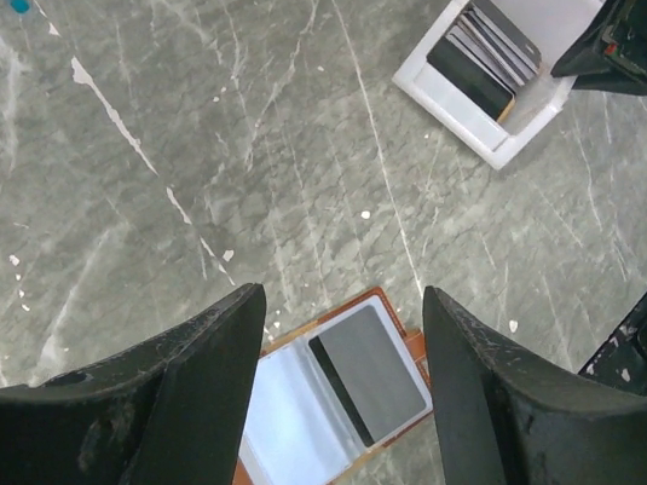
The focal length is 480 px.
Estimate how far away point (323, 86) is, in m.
0.395
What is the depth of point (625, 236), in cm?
47.8
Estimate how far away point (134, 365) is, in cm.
8.8
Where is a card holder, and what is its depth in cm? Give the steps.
Position in the image: (307, 437)
Edge pixels: (275, 343), (361, 464)
Apparent size = sqrt((361 - 275)^2 + (464 - 343)^2) = 148 px
Physical size: about 10.6 cm
Depth = focal length * physical size / apparent size = 480 * 10.6 / 148 = 34.4 cm
